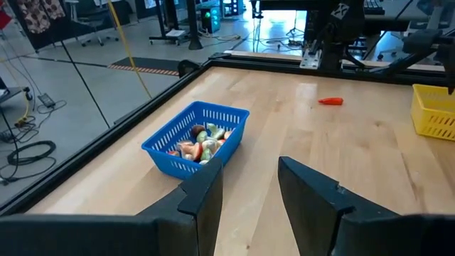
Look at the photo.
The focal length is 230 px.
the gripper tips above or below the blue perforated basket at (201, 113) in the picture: below
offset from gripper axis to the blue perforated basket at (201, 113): left by 6.4 cm / down by 6.4 cm
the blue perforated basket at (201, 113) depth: 43.7 cm
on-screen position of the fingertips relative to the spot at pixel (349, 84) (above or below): below
